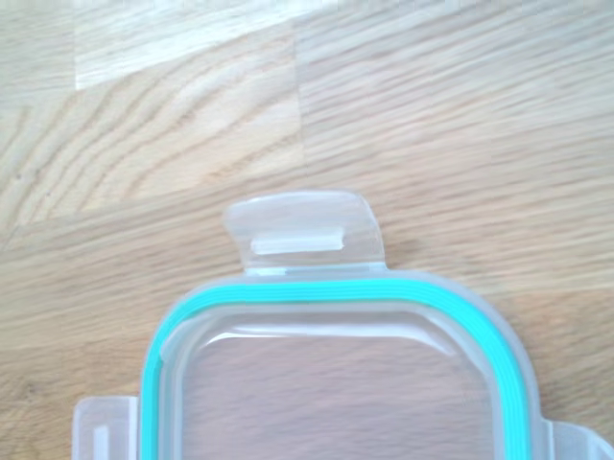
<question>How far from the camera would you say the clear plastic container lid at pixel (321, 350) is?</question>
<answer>0.182m.</answer>
